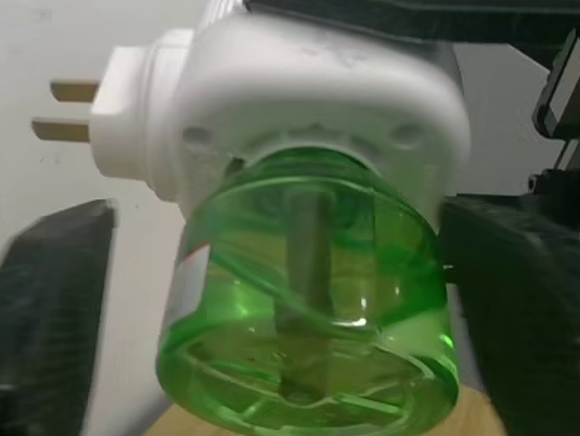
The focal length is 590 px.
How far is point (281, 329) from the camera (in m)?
0.079
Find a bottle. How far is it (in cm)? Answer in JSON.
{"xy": [308, 332], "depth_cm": 7.8}
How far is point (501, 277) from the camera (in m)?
0.077
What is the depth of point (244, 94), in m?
0.090
